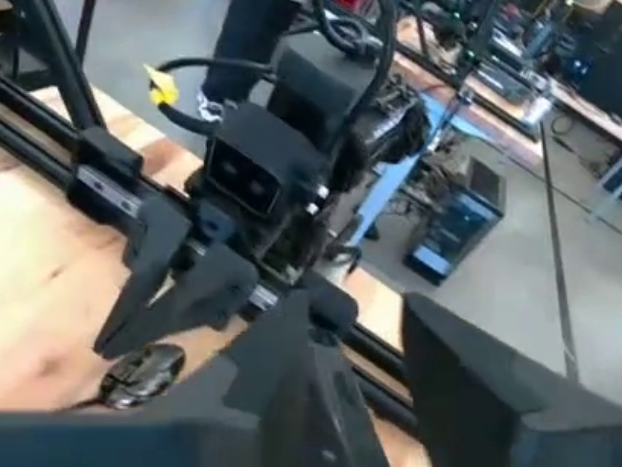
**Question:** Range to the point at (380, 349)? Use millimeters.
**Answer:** 525 millimeters

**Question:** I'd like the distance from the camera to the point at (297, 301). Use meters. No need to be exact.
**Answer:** 0.10 meters

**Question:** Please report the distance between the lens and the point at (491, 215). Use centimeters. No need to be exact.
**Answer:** 235 centimeters

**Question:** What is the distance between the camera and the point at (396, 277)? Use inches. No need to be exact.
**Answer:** 99 inches

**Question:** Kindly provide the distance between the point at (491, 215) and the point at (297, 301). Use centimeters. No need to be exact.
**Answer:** 241 centimeters

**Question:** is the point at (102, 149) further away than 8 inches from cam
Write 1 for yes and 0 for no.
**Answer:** 1

